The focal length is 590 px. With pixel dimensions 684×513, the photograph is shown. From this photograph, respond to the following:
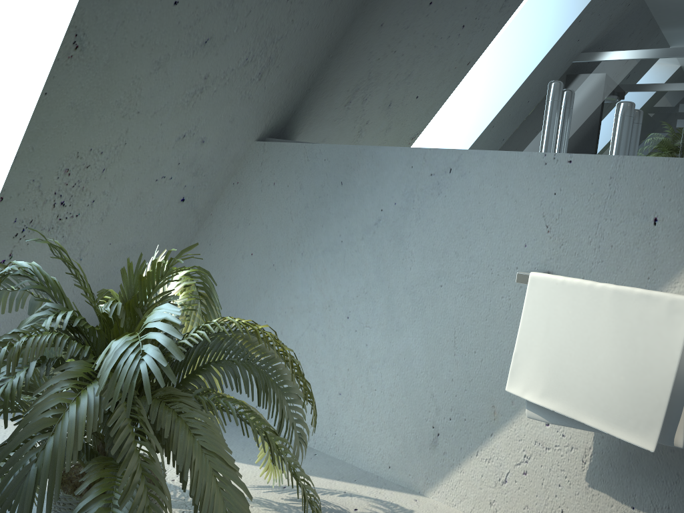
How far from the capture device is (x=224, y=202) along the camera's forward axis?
8.81ft

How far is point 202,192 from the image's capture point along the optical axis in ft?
8.52

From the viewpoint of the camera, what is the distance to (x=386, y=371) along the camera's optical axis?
7.20ft

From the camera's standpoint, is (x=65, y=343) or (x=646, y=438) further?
(x=646, y=438)

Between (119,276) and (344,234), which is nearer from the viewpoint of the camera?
(344,234)

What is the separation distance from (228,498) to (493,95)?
154cm

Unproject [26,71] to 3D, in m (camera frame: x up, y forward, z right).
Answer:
(0.58, 1.84, -0.98)

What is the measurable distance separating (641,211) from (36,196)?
1.96m

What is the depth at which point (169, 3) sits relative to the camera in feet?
6.03

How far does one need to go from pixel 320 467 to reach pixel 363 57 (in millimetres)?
1611

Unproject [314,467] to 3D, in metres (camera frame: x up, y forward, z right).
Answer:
(-0.80, 2.24, -0.10)

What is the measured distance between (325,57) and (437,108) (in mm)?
569

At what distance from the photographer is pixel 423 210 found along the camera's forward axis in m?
2.09

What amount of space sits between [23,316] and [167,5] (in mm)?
1458

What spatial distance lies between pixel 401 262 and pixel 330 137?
0.67 m

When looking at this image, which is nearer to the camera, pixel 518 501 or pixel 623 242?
pixel 623 242

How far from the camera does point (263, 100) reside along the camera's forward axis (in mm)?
2410

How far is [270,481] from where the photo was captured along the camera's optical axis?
2.11 m

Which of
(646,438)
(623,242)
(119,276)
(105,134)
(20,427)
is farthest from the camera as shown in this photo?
(119,276)

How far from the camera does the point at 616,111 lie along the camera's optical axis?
1741mm

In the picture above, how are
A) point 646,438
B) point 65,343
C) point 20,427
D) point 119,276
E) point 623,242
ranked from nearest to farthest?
point 20,427 → point 65,343 → point 646,438 → point 623,242 → point 119,276

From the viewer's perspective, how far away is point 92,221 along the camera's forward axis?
2324mm

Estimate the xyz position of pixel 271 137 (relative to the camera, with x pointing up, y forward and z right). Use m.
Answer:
(0.53, 2.61, -0.31)
